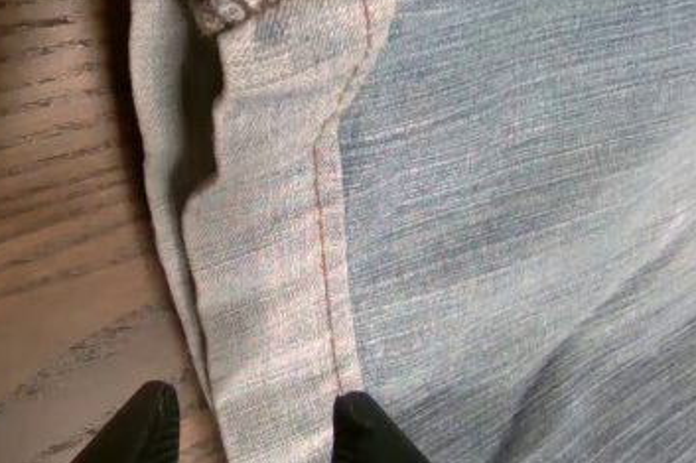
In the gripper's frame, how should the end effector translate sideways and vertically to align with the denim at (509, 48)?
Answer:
Shift 6.0 centimetres to the right and 3.6 centimetres up.
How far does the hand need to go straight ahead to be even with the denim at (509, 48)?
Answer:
That'd be 8.0 centimetres.
